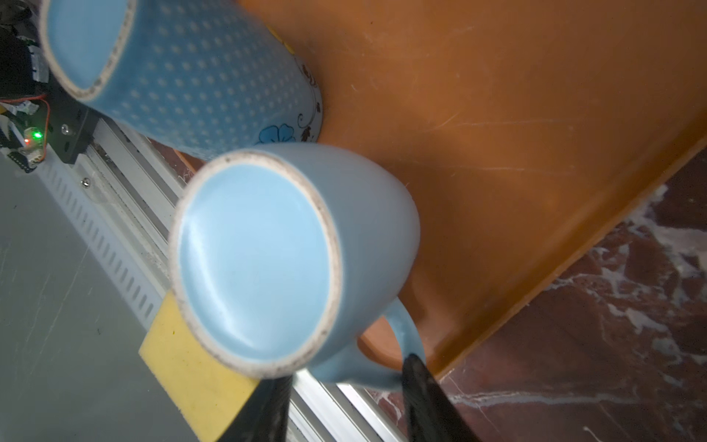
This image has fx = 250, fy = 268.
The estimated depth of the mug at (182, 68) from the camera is 9.0 centimeters.
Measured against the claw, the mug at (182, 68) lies left.
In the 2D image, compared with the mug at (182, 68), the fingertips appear lower.
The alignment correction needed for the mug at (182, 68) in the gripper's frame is 5.7 centimeters left and 9.4 centimeters up.
